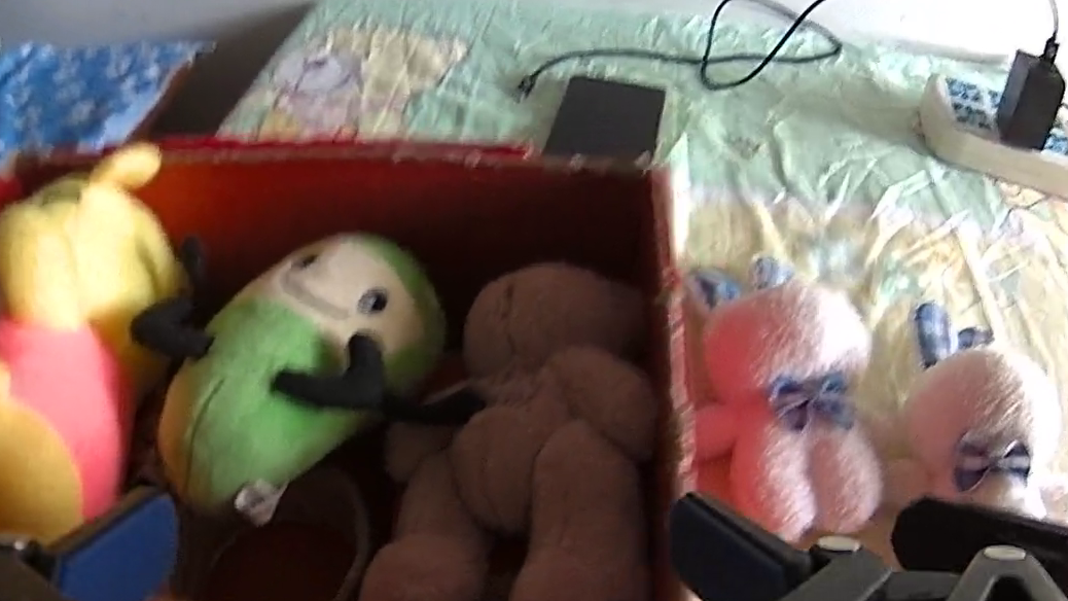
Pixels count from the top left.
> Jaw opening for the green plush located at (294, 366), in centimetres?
6.3
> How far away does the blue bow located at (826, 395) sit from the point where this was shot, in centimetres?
30.0
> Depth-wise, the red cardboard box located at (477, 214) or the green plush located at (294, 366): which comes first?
green plush
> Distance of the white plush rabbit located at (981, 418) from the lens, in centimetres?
26.5
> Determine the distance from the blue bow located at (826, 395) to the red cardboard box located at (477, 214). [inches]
6.7
